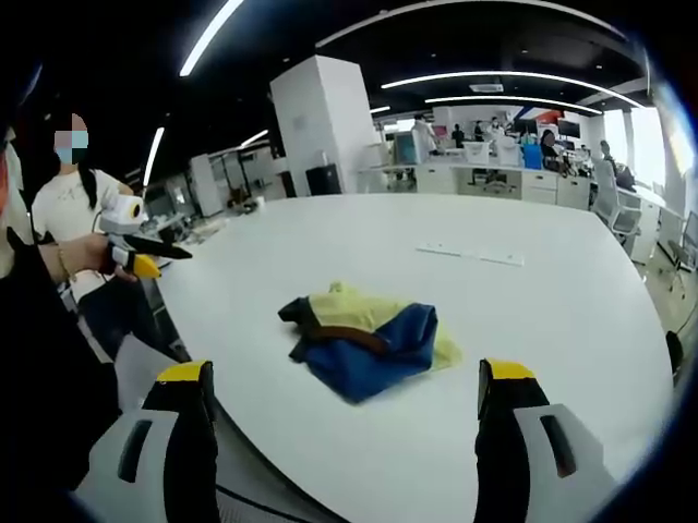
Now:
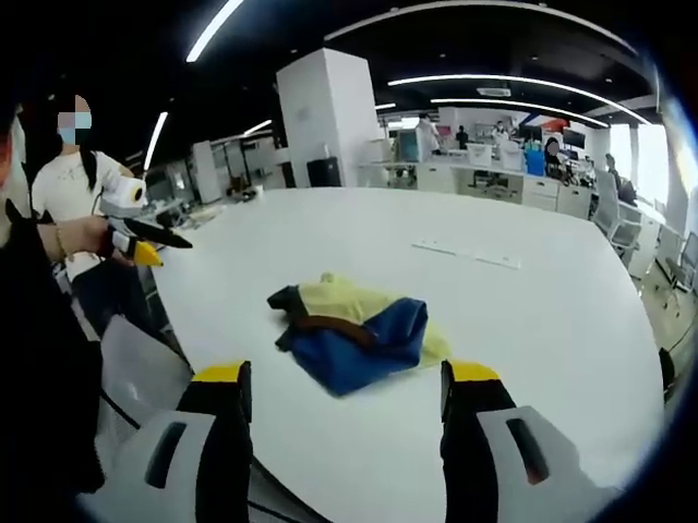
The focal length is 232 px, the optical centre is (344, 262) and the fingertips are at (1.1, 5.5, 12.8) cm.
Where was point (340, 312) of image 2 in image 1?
[352, 321]
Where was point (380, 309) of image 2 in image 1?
[390, 317]
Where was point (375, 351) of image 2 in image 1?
[388, 357]
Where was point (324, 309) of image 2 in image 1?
[335, 319]
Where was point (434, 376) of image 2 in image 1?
[446, 378]
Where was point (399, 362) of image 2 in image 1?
[412, 366]
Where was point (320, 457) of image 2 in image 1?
[339, 463]
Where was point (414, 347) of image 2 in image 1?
[426, 350]
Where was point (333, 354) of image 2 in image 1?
[347, 363]
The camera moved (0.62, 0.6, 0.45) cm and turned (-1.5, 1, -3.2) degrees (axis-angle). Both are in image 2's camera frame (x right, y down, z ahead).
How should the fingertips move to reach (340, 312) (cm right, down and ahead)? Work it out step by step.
Same point in image 1: (352, 321)
Lens distortion: small
Corrected for the turn = (352, 321) rotated by (1.5, -1, 3.2) degrees = (345, 315)
Shift in x = 345 - 340 = 5 px, too small to triangulate
Depth: about 33.6 cm
Right of the camera = (x - centre x) * depth / focal length = (340 - 344) * 33.6 / 232 = -0.6 cm
Down from the camera = (y - centre y) * depth / focal length = (312 - 262) * 33.6 / 232 = 7.2 cm
Offset = (right, down, depth) - fingertips = (-0.6, 7.2, 33.6) - (1.1, 5.5, 12.8) = (-1.7, 1.7, 20.8) cm
Between the fingers? no
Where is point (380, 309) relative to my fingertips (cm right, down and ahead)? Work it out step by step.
Same point in image 1: (390, 317)
Lens distortion: small
Corrected for the turn = (390, 317) rotated by (1.5, -1, 3.2) degrees = (383, 313)
Shift in y = 313 - 309 = 4 px, too small to triangulate
Depth: about 32.4 cm
Right of the camera: about 5.2 cm
Down from the camera: about 6.8 cm
Offset = (right, down, depth) - fingertips = (5.2, 6.8, 32.4) - (1.1, 5.5, 12.8) = (4.1, 1.3, 19.6) cm
Between the fingers? no
